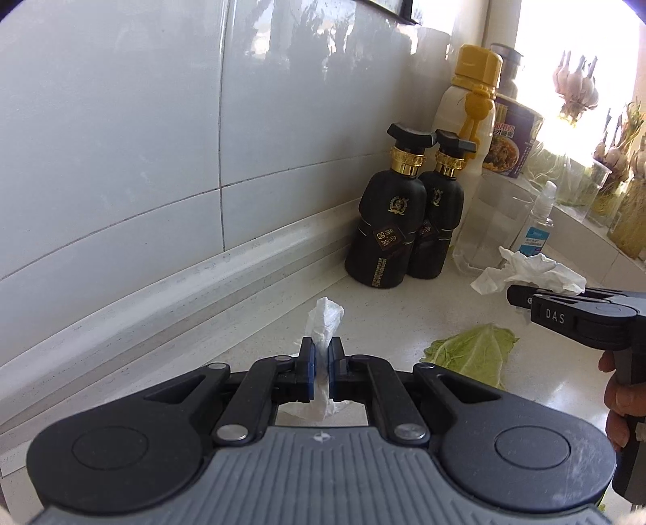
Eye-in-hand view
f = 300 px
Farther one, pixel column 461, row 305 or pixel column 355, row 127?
pixel column 461, row 305
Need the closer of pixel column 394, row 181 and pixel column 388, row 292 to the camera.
pixel column 394, row 181
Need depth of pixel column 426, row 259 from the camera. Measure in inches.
11.4
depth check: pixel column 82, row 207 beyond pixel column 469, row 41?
No
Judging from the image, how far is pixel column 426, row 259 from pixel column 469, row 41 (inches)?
13.1
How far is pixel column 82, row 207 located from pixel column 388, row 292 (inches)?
10.0
